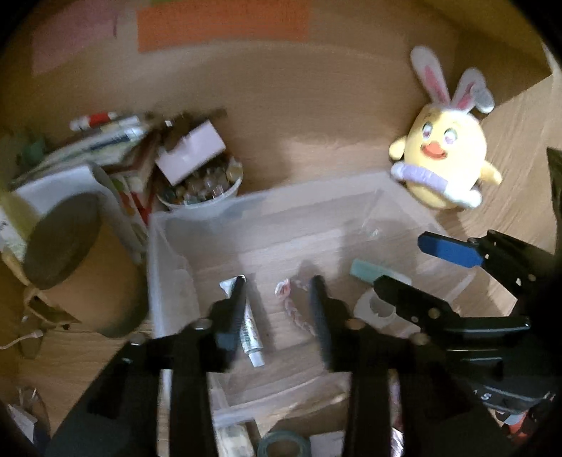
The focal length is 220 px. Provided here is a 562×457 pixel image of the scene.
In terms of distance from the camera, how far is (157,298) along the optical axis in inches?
4.59

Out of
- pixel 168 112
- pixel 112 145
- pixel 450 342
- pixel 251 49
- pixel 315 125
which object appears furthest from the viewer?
pixel 315 125

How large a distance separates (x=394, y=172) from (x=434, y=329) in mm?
309

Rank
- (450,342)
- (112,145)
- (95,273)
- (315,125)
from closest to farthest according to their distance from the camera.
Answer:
(450,342) < (95,273) < (112,145) < (315,125)

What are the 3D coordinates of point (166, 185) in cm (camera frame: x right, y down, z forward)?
(-12.7, -4.7, 21.7)

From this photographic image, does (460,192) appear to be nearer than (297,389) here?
No

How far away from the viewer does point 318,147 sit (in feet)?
1.081

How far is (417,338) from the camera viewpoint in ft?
0.215

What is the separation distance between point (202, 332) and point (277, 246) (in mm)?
177

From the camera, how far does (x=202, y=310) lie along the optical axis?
187 millimetres

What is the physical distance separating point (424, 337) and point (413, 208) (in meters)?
0.181

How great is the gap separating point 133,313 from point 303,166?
0.313m

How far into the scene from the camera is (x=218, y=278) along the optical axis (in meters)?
0.215

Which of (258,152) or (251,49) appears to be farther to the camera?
(258,152)

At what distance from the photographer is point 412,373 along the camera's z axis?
5.2cm

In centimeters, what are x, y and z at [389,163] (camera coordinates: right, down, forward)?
(22.1, -13.2, 39.4)

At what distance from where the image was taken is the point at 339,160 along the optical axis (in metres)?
0.360

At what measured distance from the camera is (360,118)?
0.310 metres

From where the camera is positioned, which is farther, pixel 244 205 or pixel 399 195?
pixel 399 195

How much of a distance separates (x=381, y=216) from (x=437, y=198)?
0.401 feet

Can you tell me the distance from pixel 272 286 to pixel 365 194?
15.2cm

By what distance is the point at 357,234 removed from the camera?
269mm

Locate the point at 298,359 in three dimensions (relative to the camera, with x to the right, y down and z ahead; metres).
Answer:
(0.015, 0.113, 0.165)
